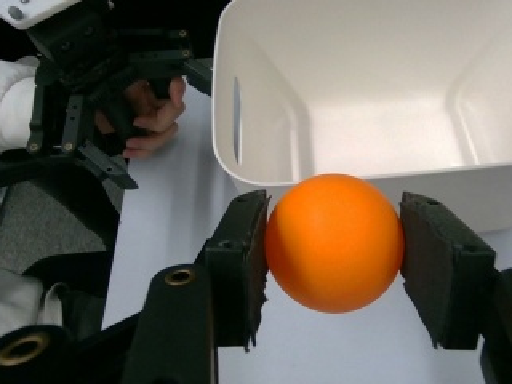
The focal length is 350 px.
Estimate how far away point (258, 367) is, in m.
0.288
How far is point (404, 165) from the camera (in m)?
0.363
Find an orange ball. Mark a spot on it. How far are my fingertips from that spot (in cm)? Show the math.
Where the fingertips would meet: pixel (326, 212), depth ≈ 11.2 cm
Orange ball: pixel (333, 242), depth ≈ 8.4 cm
Ahead = object depth - fingertip depth = 8.4 - 11.2 = -2.8 cm
Right of the fingertips ≈ 0.0 cm
Down from the fingertips ≈ 0.6 cm
Distance = √(ahead² + right² + down²) = √((-2.8)² + 0.0² + 0.6²) = 2.9 cm
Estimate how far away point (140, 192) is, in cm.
37.2
